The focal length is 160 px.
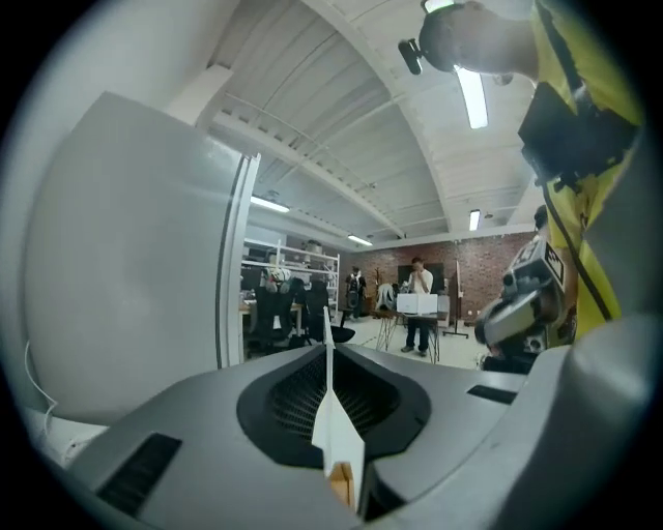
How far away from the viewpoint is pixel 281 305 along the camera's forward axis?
183.9 centimetres

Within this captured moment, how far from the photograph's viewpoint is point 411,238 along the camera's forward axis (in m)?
4.78

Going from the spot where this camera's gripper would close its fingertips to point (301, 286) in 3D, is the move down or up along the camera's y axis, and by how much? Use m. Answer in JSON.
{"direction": "down", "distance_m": 0.271}

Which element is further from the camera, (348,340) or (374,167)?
(374,167)

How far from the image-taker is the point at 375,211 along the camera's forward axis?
11.561 feet

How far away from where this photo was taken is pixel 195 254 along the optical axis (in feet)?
1.01

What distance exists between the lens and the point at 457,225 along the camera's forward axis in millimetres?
3810

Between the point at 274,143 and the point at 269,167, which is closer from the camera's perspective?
the point at 274,143

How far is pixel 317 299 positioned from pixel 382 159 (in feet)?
7.55

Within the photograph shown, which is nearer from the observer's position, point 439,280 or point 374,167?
point 374,167

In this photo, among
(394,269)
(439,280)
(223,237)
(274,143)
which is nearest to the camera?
(223,237)

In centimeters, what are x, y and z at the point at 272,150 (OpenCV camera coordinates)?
(-75.7, -148.1, 167.9)

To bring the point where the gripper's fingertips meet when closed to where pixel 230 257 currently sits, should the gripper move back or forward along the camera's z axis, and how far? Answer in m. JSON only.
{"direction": "forward", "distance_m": 0.268}

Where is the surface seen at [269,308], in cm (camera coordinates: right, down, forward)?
(-74.3, 52.0, 176.7)

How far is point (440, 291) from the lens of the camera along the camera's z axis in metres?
3.83

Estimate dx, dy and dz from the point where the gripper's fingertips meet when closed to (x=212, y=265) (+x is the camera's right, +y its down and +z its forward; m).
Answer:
(-0.312, -0.054, 0.235)

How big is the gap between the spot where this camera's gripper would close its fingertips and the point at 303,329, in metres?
2.53

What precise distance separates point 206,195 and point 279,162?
2353 mm

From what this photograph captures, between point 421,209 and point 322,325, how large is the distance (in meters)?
3.42

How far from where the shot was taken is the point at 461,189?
2.39 metres

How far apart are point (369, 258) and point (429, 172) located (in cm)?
360.4

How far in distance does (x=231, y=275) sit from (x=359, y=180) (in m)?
2.80

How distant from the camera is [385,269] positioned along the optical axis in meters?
5.08

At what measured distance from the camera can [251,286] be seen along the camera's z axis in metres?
2.45

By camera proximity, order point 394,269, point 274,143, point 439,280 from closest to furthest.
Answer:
point 274,143
point 439,280
point 394,269

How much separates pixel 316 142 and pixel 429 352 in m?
3.63

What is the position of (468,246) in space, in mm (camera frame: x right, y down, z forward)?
(3983, -549, 3711)
